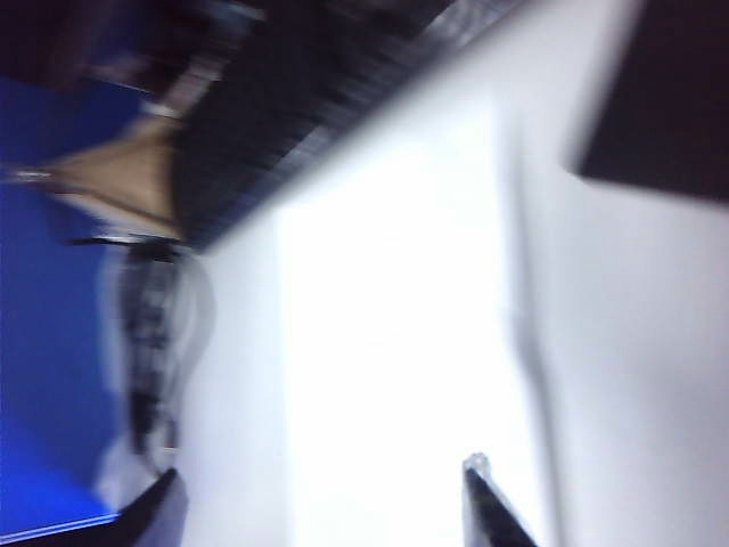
est. distance the surface at (563, 529) to the surface at (171, 219):
47.1 cm
larger camera distance the surface at (68, 63) or the surface at (629, 226):
The surface at (68, 63)
measured depth of the surface at (563, 529):
20.5 cm
